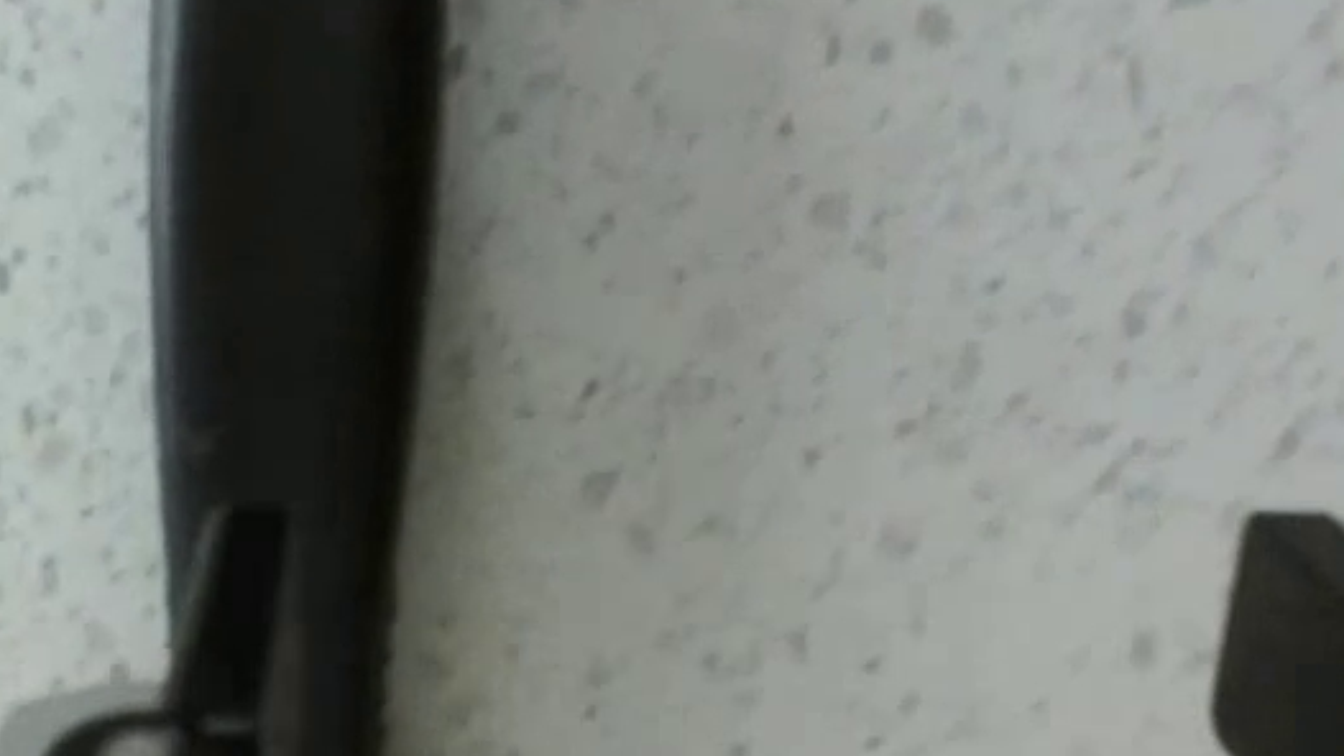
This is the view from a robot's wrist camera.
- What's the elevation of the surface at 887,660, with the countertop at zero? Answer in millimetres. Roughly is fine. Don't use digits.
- zero millimetres
